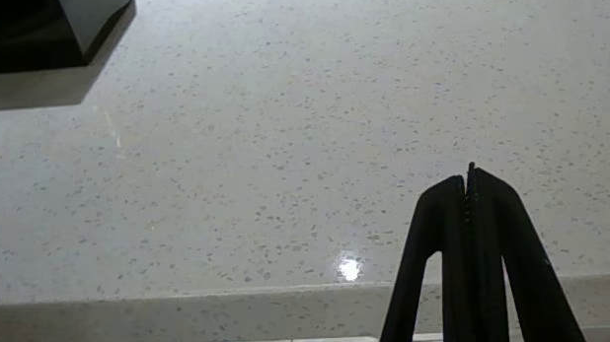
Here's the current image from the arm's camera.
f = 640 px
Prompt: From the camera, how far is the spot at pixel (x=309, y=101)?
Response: about 15.9 in

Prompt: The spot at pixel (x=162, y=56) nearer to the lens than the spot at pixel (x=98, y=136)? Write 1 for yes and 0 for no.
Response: 0

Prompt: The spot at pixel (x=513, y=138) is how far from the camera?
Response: about 13.2 in

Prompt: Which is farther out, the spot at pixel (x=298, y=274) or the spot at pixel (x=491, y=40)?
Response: the spot at pixel (x=491, y=40)

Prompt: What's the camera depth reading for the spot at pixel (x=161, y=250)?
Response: about 12.7 in

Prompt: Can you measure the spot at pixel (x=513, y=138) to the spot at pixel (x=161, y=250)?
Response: about 7.5 in

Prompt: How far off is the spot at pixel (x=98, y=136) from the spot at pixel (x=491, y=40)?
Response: about 10.2 in

